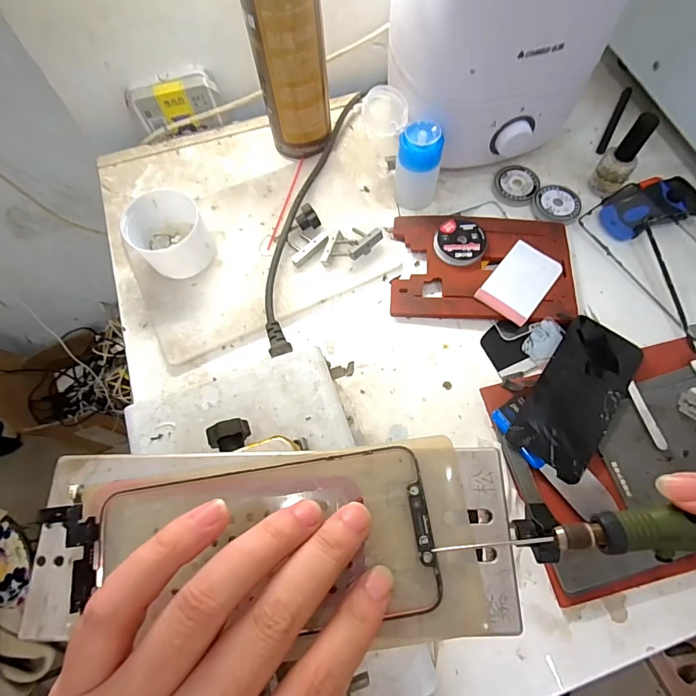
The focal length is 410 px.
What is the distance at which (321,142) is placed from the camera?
44.4 centimetres

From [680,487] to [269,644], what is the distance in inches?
6.30

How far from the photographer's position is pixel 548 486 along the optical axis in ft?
1.001

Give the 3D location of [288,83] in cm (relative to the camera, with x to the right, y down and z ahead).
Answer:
(-5.3, -24.2, 38.6)

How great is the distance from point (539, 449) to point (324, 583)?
239 mm

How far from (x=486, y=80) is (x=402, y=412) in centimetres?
28.3

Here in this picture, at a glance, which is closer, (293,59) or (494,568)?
(494,568)

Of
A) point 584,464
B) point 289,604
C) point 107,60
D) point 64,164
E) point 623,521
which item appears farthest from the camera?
point 64,164

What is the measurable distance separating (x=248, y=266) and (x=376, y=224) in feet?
0.441

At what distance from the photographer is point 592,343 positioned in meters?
0.343

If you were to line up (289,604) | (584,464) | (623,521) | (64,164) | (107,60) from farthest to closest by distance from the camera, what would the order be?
(64,164)
(107,60)
(584,464)
(623,521)
(289,604)

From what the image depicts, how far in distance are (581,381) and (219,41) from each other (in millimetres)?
476

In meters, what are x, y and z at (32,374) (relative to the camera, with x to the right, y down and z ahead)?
(-0.755, 0.065, 1.003)

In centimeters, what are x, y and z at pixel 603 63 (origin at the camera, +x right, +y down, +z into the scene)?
(30.8, -34.0, 49.3)

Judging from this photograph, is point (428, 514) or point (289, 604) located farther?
point (428, 514)

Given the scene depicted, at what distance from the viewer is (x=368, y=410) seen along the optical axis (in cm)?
34.9

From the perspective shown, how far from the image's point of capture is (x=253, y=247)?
1.337 ft

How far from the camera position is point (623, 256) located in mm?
388

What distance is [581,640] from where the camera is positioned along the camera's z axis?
27.6cm

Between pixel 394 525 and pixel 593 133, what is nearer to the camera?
pixel 394 525

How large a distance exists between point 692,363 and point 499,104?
10.99 inches

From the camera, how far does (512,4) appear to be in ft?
0.977

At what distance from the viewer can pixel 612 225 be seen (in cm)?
40.0
